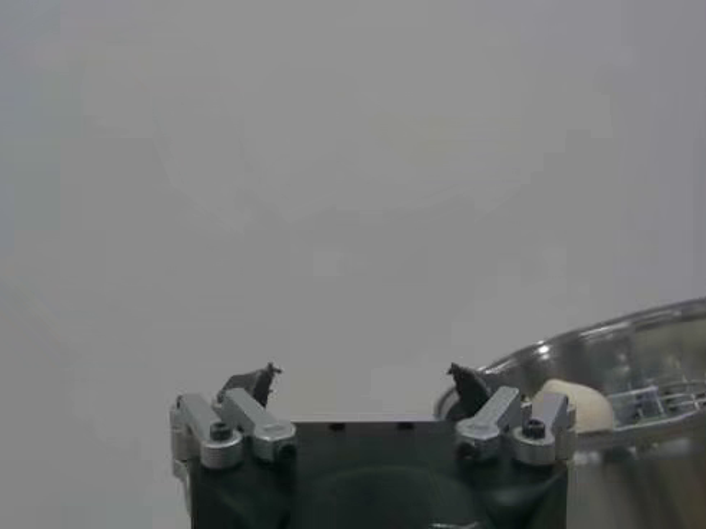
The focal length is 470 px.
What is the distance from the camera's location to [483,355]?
2.228ft

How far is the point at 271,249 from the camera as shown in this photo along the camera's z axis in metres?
0.643

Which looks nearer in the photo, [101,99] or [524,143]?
[101,99]

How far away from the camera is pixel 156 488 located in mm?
581

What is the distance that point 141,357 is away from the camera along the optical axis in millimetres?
597

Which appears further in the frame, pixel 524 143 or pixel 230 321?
pixel 524 143

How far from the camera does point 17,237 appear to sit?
58.5 cm

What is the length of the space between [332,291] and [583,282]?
0.385 metres

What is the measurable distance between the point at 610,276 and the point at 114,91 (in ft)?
2.528

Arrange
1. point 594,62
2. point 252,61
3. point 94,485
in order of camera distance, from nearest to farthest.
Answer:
1. point 94,485
2. point 252,61
3. point 594,62

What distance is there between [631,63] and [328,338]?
69.2 centimetres

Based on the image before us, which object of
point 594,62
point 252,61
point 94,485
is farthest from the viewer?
point 594,62

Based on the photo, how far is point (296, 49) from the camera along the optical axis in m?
0.689

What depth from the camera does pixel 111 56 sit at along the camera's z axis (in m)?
0.633

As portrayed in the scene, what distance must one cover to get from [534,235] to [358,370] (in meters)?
0.335

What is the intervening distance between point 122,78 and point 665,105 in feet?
2.827

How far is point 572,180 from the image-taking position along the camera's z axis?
0.751 meters

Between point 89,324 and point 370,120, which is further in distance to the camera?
point 370,120

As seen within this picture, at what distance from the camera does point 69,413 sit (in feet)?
1.885

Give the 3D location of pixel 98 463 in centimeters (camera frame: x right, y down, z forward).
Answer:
(-31.7, 24.8, 57.3)

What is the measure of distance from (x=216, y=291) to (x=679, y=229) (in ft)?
2.407

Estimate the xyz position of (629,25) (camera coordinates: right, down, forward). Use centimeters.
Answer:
(47.5, -41.2, 82.3)

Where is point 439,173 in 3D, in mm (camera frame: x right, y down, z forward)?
(127, -135, 707)
